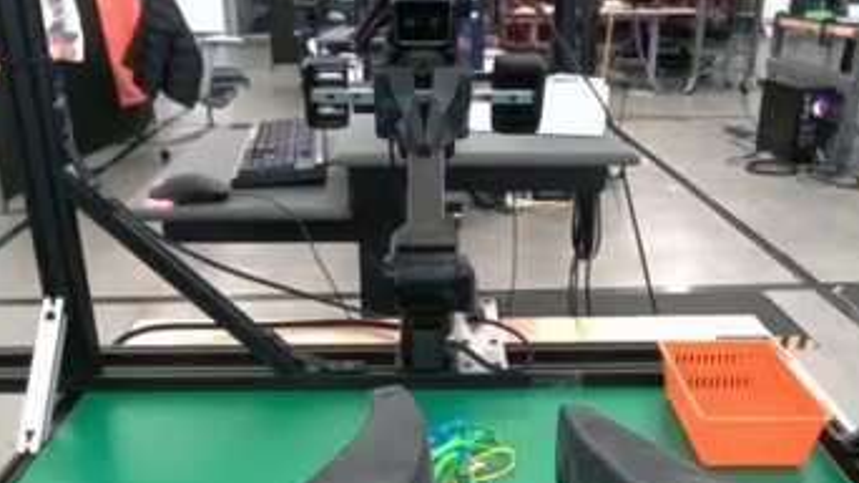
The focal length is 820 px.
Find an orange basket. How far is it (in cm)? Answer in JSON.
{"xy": [747, 391], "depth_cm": 80.6}
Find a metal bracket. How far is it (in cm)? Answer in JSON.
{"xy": [54, 318], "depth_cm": 78.5}
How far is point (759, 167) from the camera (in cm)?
472.1
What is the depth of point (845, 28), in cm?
372.1
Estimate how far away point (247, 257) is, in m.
1.26
